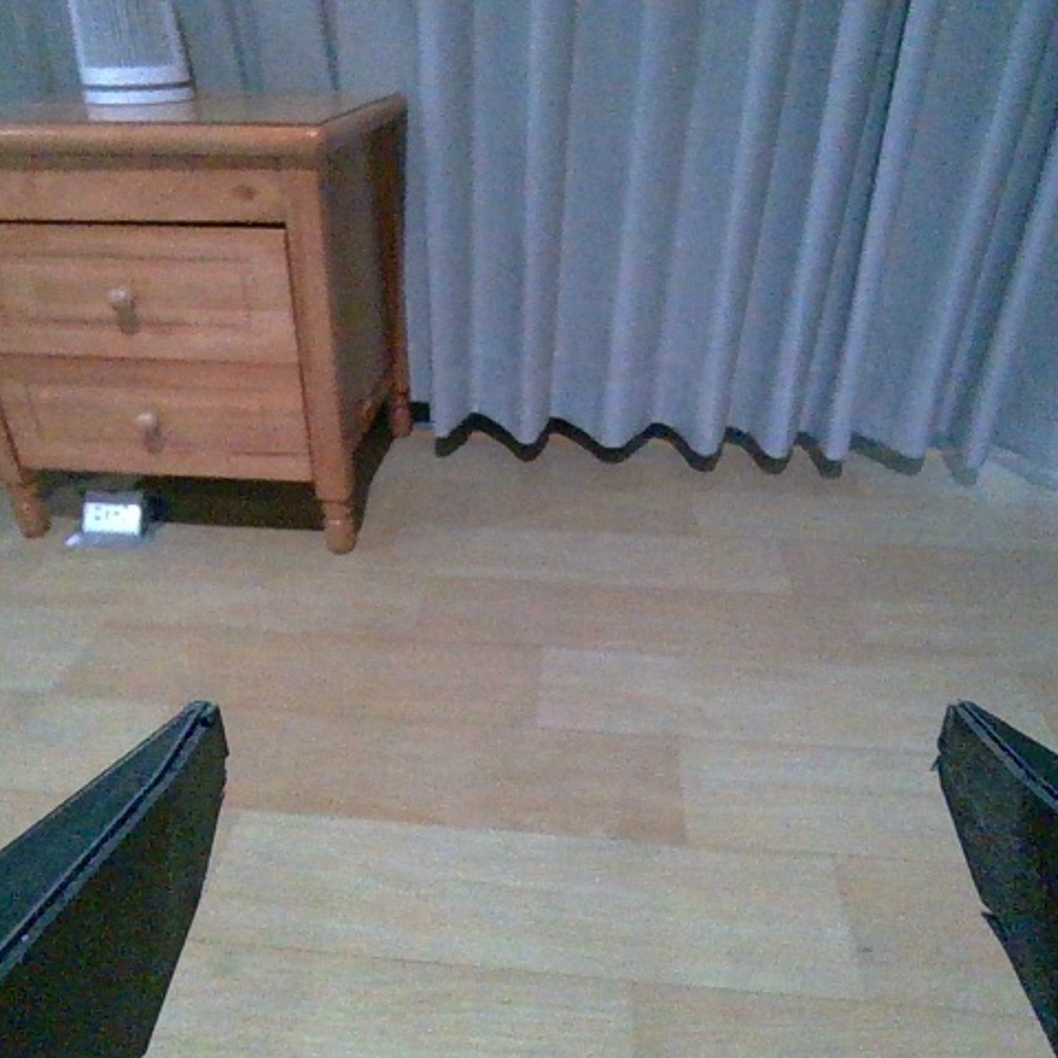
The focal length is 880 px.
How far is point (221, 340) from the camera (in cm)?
94.3
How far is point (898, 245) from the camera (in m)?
1.098
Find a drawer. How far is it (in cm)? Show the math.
Pixel: (135, 292)
Endpoints: (120, 358), (123, 226)
Apparent size = sqrt((123 - 120)^2 + (358 - 226)^2) = 132 px
True size: about 14.3 cm
Distance = focal length * true size / apparent size = 880 * 14.3 / 132 = 95.3 cm
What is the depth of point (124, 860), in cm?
7.8
